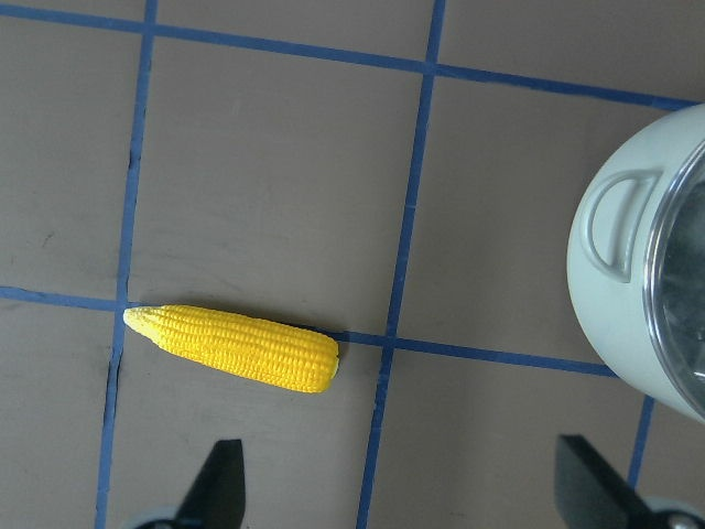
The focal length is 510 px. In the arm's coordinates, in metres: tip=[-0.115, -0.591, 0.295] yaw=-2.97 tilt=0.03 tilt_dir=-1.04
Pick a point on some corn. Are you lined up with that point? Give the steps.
Corn: at (272, 353)
Spot straight below the gripper: (373, 304)
Error right in the image ≈ -0.082 m
Error up in the image ≈ -0.032 m
Image right, in the arm's axes = (cos(yaw), sin(yaw)) = (cos(-2.97), sin(-2.97)) = (-0.985, -0.171)
Image up, in the arm's axes = (-sin(yaw), cos(yaw)) = (0.171, -0.985)
Move = error right × image right + error up × image up = -0.082 × (-0.985, -0.171) + (-0.032) × (0.171, -0.985) = (0.075, 0.046) m
New position = tip + move = (-0.115, -0.591) + (0.075, 0.046) = (-0.040, -0.545) m
Length of the move = √(0.075² + 0.046²) = 0.088 m
Lined up (within 0.02 m)? 0.088 ≥ 0.02, so no
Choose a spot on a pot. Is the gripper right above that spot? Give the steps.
Pot: at (637, 231)
Spot straight below the gripper: (373, 304)
Error right in the image ≈ 0.163 m
Error up in the image ≈ 0.064 m
Image right, in the arm's axes = (cos(yaw), sin(yaw)) = (cos(-2.97), sin(-2.97)) = (-0.985, -0.171)
Image up, in the arm's axes = (-sin(yaw), cos(yaw)) = (0.171, -0.985)
Move = error right × image right + error up × image up = 0.163 × (-0.985, -0.171) + 0.064 × (0.171, -0.985) = (-0.150, -0.091) m
New position = tip + move = (-0.115, -0.591) + (-0.150, -0.091) = (-0.265, -0.682) m
Length of the move = √((-0.150)² + (-0.091)²) = 0.175 m
Lined up (within 0.02 m)? 0.175 ≥ 0.02, so no
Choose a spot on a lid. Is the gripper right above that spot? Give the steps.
Lid: at (674, 287)
Spot straight below the gripper: (373, 304)
Error right in the image ≈ 0.241 m
Error up in the image ≈ 0.017 m
Image right, in the arm's axes = (cos(yaw), sin(yaw)) = (cos(-2.97), sin(-2.97)) = (-0.985, -0.171)
Image up, in the arm's axes = (-sin(yaw), cos(yaw)) = (0.171, -0.985)
Move = error right × image right + error up × image up = 0.241 × (-0.985, -0.171) + 0.017 × (0.171, -0.985) = (-0.234, -0.058) m
New position = tip + move = (-0.115, -0.591) + (-0.234, -0.058) = (-0.349, -0.649) m
Length of the move = √((-0.234)² + (-0.058)²) = 0.241 m
Lined up (within 0.02 m)? 0.241 ≥ 0.02, so no
